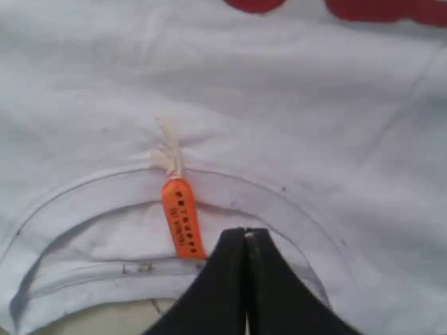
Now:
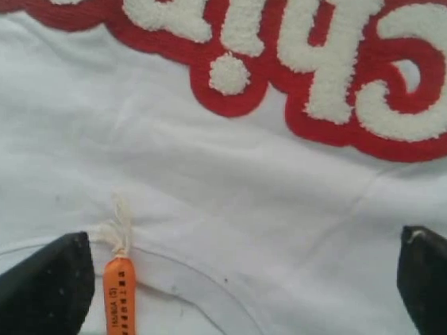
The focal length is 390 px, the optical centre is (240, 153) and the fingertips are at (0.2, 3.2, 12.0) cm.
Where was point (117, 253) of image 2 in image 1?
[170, 175]
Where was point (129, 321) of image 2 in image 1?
[195, 238]
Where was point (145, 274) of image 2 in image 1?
[202, 193]
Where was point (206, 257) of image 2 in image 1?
[260, 169]
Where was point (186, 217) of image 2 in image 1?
[232, 131]
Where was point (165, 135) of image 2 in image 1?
[197, 47]
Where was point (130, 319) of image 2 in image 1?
[195, 236]
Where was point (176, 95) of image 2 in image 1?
[202, 0]
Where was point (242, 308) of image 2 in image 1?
[304, 214]
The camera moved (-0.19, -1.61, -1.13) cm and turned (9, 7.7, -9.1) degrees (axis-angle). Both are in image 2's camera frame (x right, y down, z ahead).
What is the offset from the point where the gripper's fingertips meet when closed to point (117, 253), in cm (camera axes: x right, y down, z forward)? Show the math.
Same point in image 1: (170, 175)
Lens distortion: small
With the camera's turn undone = (170, 175) rotated by (-9, -7.7, 9.1) degrees = (105, 223)
Shift in y = 223 - 253 = -30 px
Pixels from centre = 223 - 153 = 70 px
Depth = (focal length · move down - pixels from centre · move ahead) / shift = (390 · (-1.61) - 70 · (-1.13)) / (-30) = (-627.9 - (-79.1)) / (-30) = -548.8 / (-30) = 18.3 cm
Right of the camera = (x - centre x) · depth / focal length = (117 - 240) · 18.3 / 390 = -5.8 cm
Down from the camera = (y - centre y) · depth / focal length = (253 - 153) · 18.3 / 390 = 4.7 cm
From the fingertips = (right, down, depth) - fingertips = (-5.8, 4.7, 18.3) - (0.2, 3.2, 12.0) = (-6.0, 1.5, 6.3) cm
Between the fingers? no
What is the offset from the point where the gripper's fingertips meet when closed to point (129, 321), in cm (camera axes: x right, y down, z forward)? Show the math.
Same point in image 1: (195, 238)
Lens distortion: small
With the camera's turn undone = (195, 238) rotated by (-9, -7.7, 9.1) degrees = (118, 295)
Shift in y = 295 - 321 = -26 px
Pixels from centre = 295 - 153 = 142 px
Depth = (focal length · move down - pixels from centre · move ahead) / shift = (390 · (-1.61) - 142 · (-1.13)) / (-26) = (-627.9 - (-160.46)) / (-26) = -467.44 / (-26) = 18.0 cm
Right of the camera ≈ -5.1 cm
Down from the camera ≈ 7.6 cm
From the fingertips = (right, down, depth) - fingertips = (-5.1, 7.6, 18.0) - (0.2, 3.2, 12.0) = (-5.3, 4.4, 6.0) cm
Between the fingers? no
